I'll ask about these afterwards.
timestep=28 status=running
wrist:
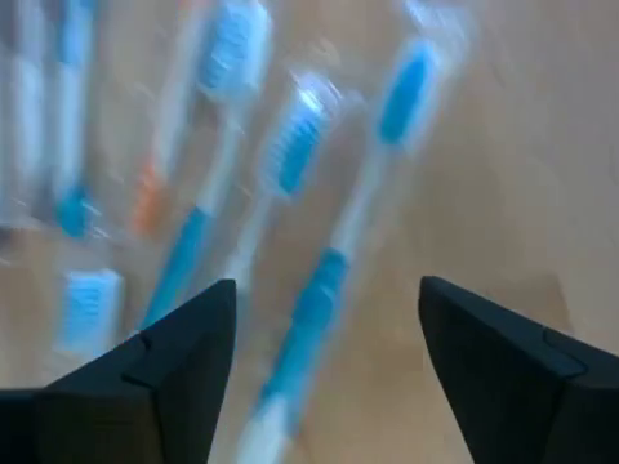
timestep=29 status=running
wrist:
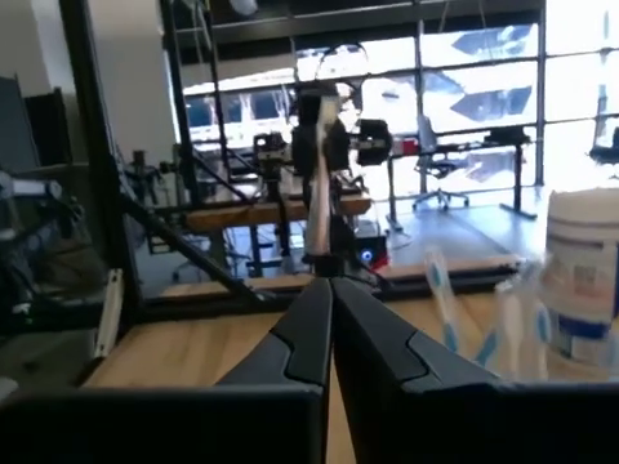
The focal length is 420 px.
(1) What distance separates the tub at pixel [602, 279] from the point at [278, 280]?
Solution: approx. 56.6 centimeters
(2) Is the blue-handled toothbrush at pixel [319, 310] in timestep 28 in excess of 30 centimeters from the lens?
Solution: no
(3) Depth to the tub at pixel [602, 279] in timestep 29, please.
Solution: approx. 45.3 centimeters
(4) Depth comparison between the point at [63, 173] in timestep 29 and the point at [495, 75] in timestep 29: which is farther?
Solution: the point at [495, 75] in timestep 29
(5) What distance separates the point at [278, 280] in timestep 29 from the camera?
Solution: approx. 87.1 centimeters
